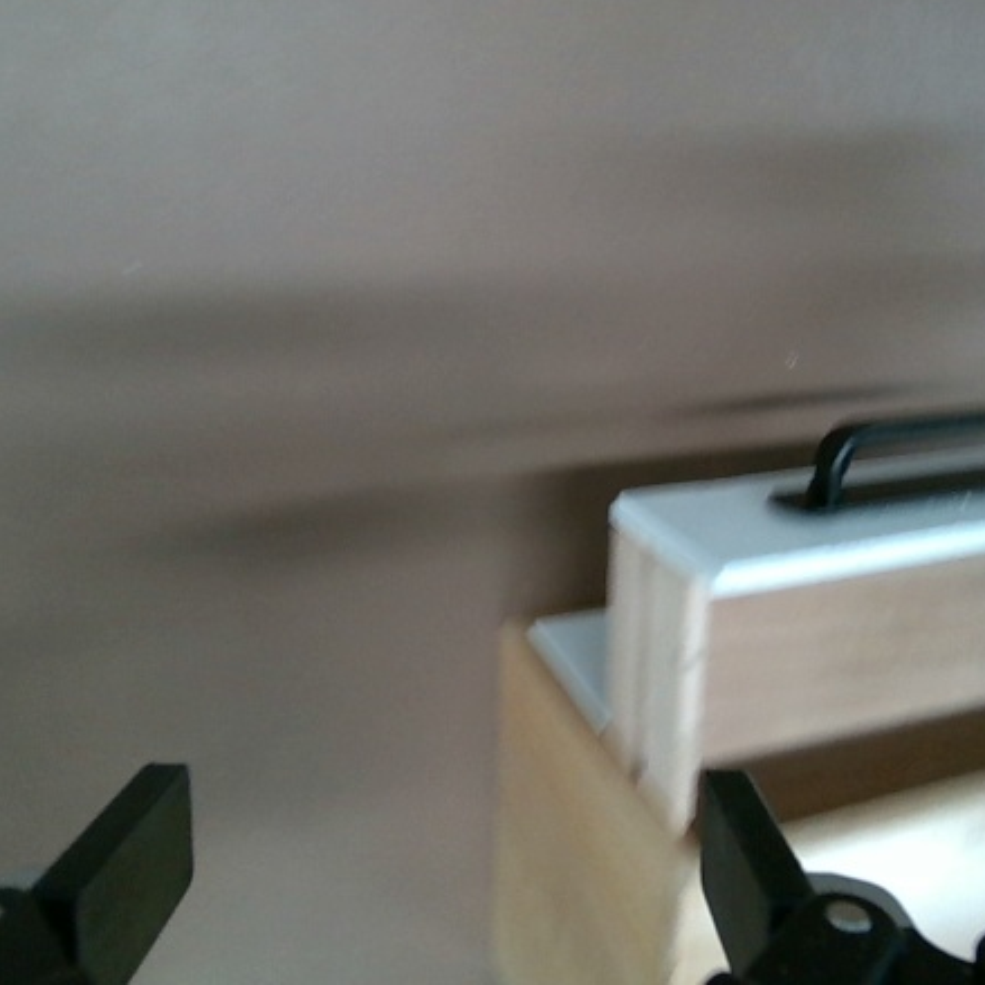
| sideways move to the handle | right: 156 mm |
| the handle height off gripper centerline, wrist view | up: 50 mm |
